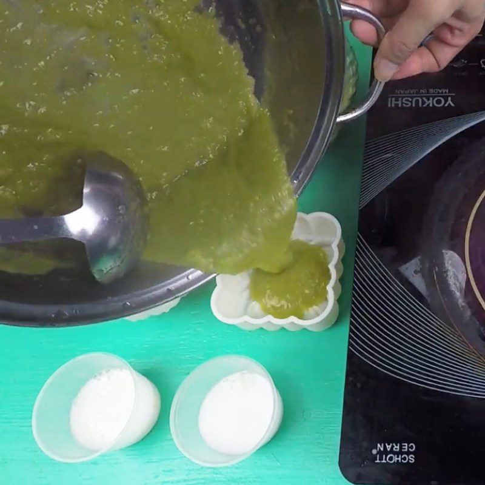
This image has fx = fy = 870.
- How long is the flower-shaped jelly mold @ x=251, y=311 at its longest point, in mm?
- 91 mm
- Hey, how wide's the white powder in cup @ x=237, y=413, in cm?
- 5.6 cm
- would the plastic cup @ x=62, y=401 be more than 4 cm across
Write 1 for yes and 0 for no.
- 1
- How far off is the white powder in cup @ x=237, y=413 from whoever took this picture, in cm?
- 55.9 cm
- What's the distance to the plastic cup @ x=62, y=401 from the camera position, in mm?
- 577 mm
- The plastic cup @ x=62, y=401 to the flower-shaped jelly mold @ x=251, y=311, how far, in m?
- 0.139 m
